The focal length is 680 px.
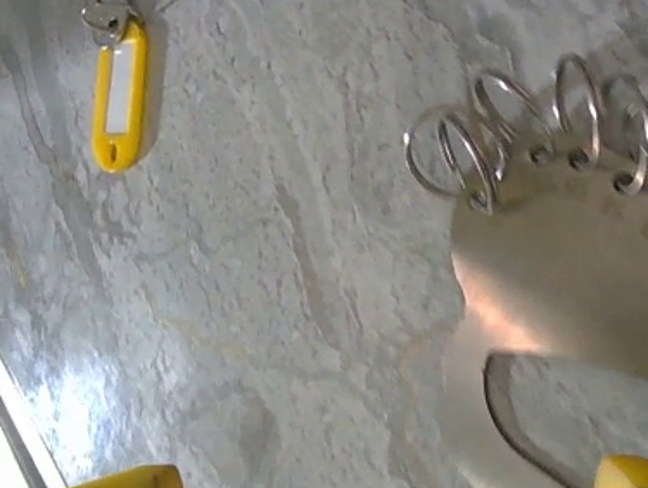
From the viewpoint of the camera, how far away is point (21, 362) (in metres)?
0.252

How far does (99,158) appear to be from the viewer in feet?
0.739

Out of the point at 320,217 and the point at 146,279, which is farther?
the point at 146,279

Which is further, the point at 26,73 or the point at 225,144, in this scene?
the point at 26,73

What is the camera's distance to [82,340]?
232 millimetres

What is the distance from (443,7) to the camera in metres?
0.156

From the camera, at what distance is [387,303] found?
16.3 cm

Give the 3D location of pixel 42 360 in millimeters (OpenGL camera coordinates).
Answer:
(-98, -41, -244)

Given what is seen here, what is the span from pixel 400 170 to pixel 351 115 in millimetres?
21

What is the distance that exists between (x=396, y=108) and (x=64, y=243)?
5.30 inches

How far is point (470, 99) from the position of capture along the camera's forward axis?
0.497ft

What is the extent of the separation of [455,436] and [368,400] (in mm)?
24

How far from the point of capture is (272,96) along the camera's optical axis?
0.612 feet

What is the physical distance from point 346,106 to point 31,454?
172 millimetres

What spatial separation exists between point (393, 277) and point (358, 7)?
0.226 feet

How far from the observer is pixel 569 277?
13.7 cm

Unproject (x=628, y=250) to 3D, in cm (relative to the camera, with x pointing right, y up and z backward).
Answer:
(6.1, -0.1, -13.0)

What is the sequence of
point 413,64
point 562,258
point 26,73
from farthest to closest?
point 26,73 > point 413,64 > point 562,258

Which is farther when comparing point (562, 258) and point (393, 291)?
point (393, 291)

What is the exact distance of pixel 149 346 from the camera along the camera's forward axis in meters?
0.212

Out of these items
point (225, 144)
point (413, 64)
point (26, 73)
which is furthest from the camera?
point (26, 73)

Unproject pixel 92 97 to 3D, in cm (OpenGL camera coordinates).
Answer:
(-7.7, 4.9, -23.3)

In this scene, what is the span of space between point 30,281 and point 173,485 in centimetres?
17.9
